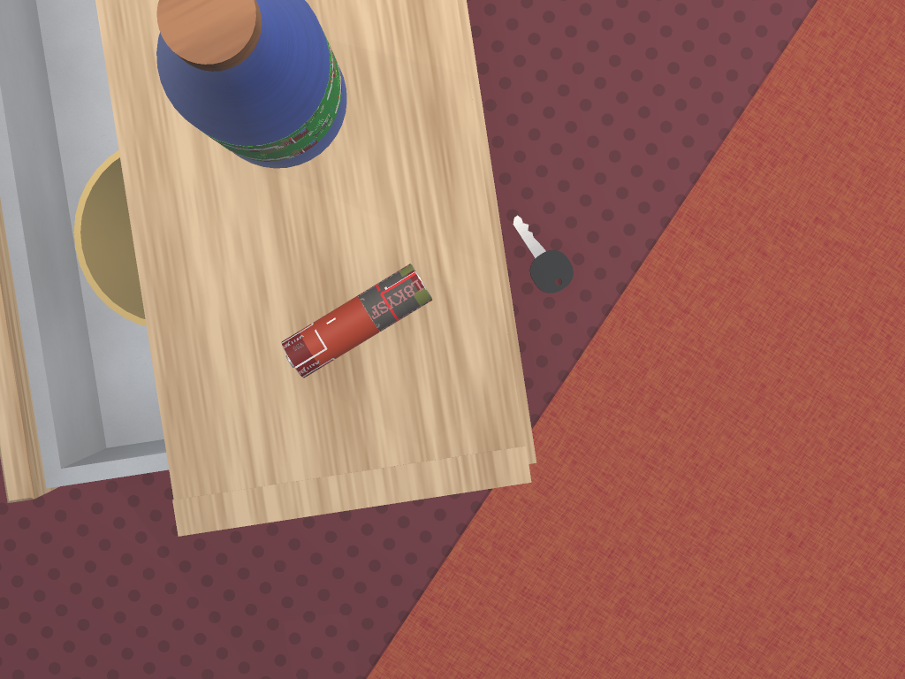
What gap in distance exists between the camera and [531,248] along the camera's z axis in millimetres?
1103

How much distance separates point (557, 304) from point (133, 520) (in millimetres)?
294

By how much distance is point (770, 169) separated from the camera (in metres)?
1.911

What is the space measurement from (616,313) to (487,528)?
0.879 feet

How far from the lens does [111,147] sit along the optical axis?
3.042ft

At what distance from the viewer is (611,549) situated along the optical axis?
1.921 m

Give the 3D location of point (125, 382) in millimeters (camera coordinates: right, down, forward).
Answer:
(-169, 22, 930)

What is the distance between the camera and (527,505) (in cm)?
191.9

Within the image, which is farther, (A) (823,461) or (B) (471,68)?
(A) (823,461)

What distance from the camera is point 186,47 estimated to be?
542 mm

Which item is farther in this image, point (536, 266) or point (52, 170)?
point (536, 266)

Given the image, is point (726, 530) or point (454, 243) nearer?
point (454, 243)

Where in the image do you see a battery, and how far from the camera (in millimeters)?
(356,321), 757 millimeters

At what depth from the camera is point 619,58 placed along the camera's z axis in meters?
1.104

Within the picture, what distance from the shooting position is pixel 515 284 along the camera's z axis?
3.632 feet

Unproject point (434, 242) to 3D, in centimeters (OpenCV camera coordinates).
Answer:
(-0.8, -4.2, 77.4)

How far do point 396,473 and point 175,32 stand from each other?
0.935ft

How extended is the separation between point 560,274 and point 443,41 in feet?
1.148
